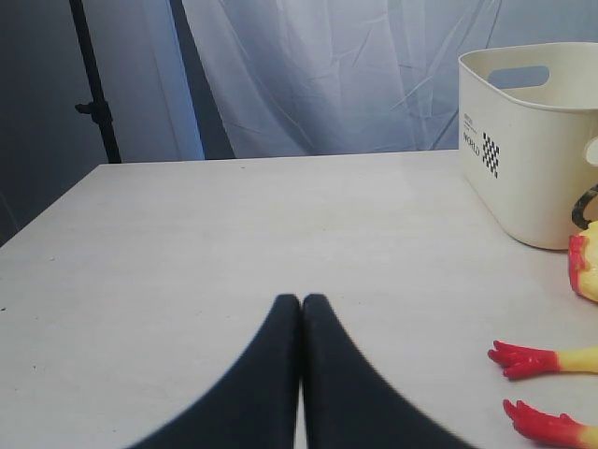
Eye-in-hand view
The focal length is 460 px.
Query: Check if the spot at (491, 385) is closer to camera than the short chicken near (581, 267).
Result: Yes
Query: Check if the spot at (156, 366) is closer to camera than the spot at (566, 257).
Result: Yes
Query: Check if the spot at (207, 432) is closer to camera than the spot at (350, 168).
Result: Yes
